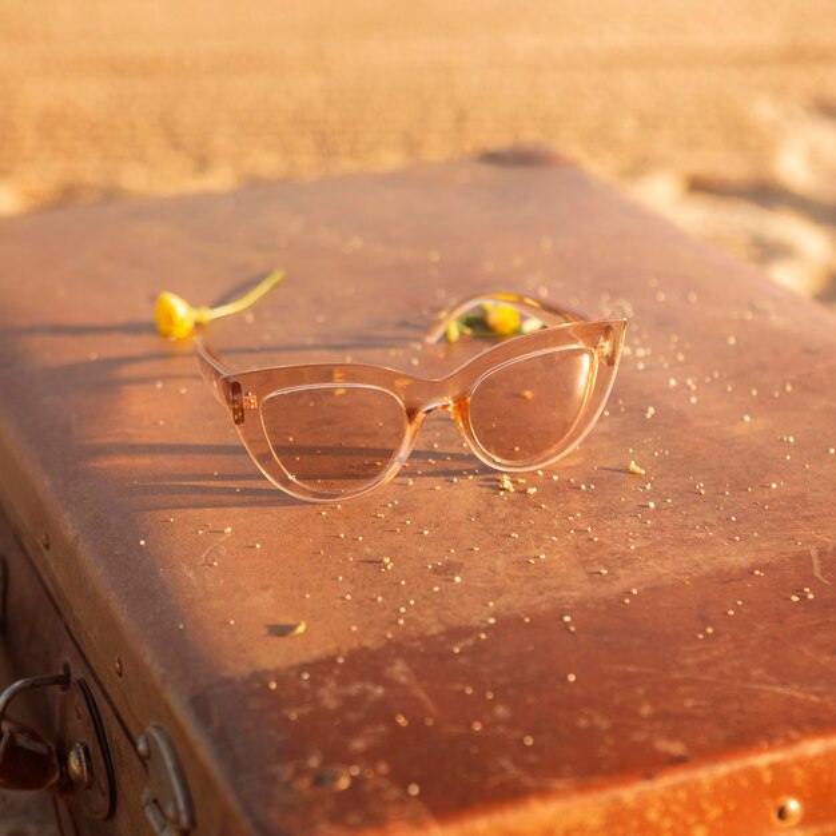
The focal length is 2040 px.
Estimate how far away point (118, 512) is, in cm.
69.9
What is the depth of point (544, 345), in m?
0.709
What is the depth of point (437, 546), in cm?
67.3
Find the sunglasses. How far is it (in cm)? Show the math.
Pixel: (394, 406)
Opposite edges: (242, 434), (614, 366)
Size in pixels = sqrt((614 - 242)^2 + (434 - 366)^2) = 378 px
Real size ≈ 13.0 cm
Depth = focal length * real size / size in pixels = 2040 * 13.0 / 378 = 70.2 cm
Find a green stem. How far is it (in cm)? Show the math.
Pixel: (242, 301)
Opposite edges: (198, 322), (283, 275)
Size in pixels = sqrt((283 - 198)^2 + (322 - 275)^2) = 97 px
Real size ≈ 4.1 cm
Depth = focal length * real size / size in pixels = 2040 * 4.1 / 97 = 86.2 cm
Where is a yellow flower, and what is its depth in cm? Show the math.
Pixel: (191, 317)
Opposite edges: (156, 323), (283, 277)
Size in pixels = sqrt((283 - 156)^2 + (323 - 277)^2) = 135 px
Real size ≈ 5.5 cm
Depth = focal length * real size / size in pixels = 2040 * 5.5 / 135 = 83.1 cm
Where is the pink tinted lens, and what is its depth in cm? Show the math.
Pixel: (334, 434)
Opposite edges: (265, 433), (402, 436)
Size in pixels = sqrt((402 - 265)^2 + (436 - 433)^2) = 137 px
Real size ≈ 4.7 cm
Depth = focal length * real size / size in pixels = 2040 * 4.7 / 137 = 70.0 cm
